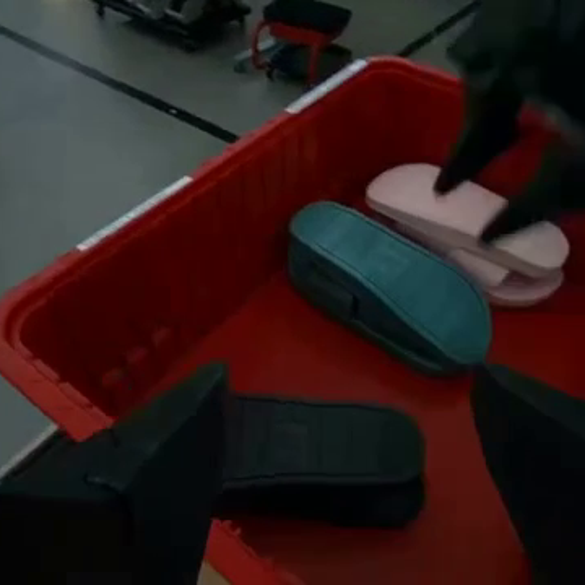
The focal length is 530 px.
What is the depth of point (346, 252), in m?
0.587
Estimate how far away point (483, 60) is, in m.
0.332
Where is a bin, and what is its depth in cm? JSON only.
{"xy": [168, 298], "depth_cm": 52.9}
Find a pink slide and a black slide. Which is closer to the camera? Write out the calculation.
Pink slide: pixel (515, 265), depth ~ 62.2 cm
Black slide: pixel (324, 457), depth ~ 43.3 cm
Compare the depths: 43.3 < 62.2
Closer: black slide
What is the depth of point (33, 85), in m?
2.824
